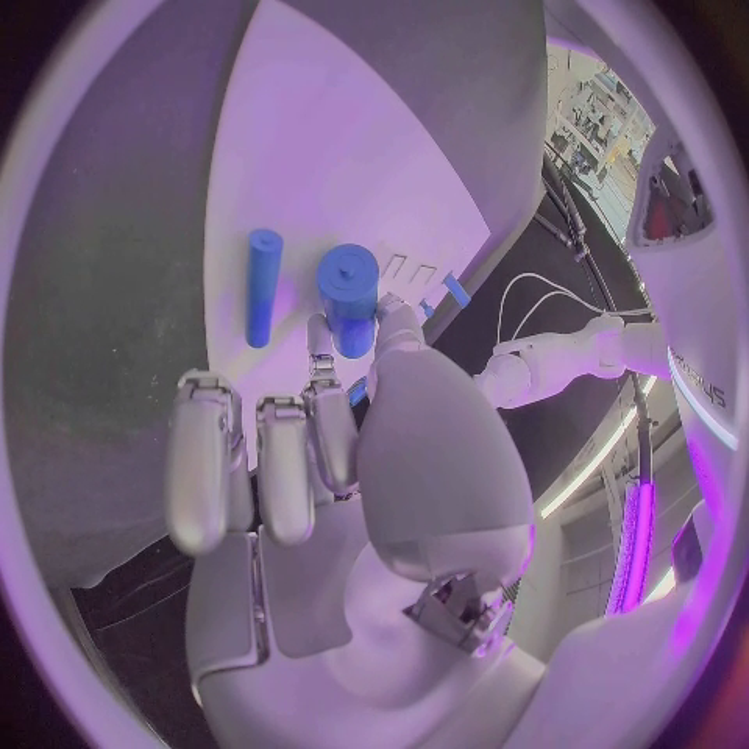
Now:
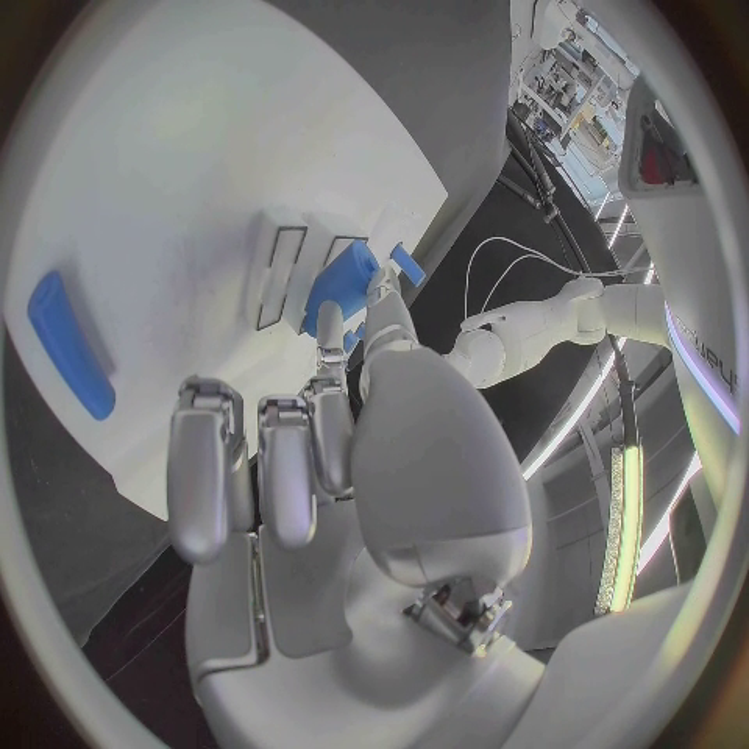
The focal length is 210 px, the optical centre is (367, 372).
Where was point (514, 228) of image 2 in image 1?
[546, 265]
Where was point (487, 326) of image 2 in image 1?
[516, 352]
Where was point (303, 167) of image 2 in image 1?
[409, 215]
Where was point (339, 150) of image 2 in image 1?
[429, 206]
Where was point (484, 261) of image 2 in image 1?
[518, 294]
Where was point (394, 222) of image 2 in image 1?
[449, 254]
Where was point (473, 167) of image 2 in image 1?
[512, 210]
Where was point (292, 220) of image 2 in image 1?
[398, 247]
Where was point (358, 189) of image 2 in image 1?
[433, 231]
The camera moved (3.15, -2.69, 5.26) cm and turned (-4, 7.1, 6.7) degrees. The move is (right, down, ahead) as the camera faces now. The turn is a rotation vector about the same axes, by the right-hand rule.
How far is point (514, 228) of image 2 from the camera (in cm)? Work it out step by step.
In image 1: (546, 265)
Lens distortion: too large to triangulate
Depth: about 52.3 cm
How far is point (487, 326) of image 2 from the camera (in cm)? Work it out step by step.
In image 1: (516, 352)
Lens distortion: too large to triangulate
Depth: about 35.2 cm
